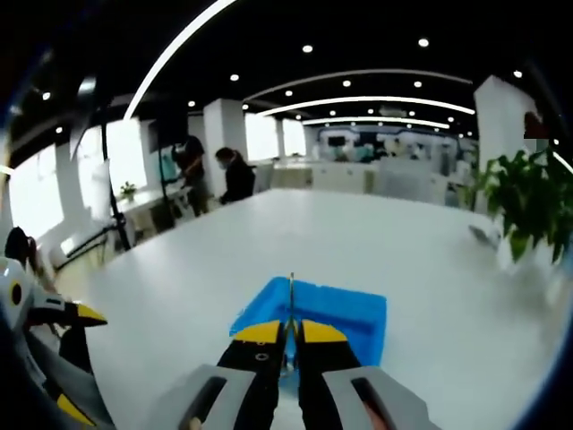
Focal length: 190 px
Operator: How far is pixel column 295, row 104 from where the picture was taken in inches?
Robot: 165.1
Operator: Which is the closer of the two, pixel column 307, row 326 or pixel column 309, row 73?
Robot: pixel column 307, row 326
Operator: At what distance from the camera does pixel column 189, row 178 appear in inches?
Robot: 84.6
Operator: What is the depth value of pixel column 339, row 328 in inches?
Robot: 9.4
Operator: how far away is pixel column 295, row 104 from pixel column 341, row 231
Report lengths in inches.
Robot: 192.3
